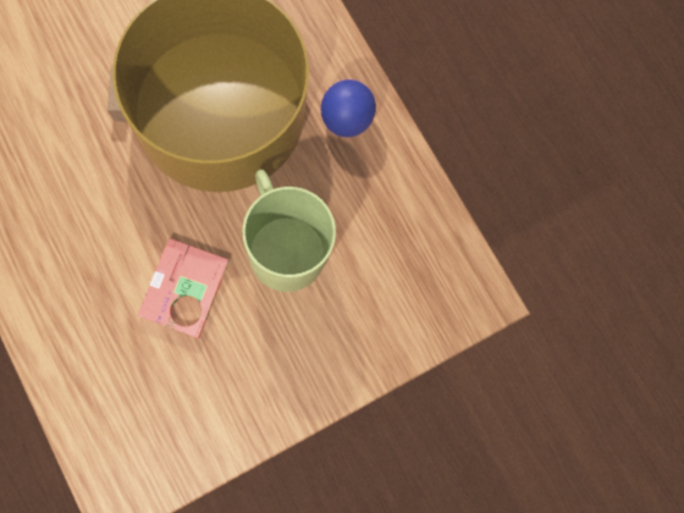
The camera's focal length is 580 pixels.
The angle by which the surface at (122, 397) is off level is 0°.
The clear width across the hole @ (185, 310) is 3.7 centimetres.
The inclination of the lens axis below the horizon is 76°.
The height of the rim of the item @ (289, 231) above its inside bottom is 10.6 centimetres.
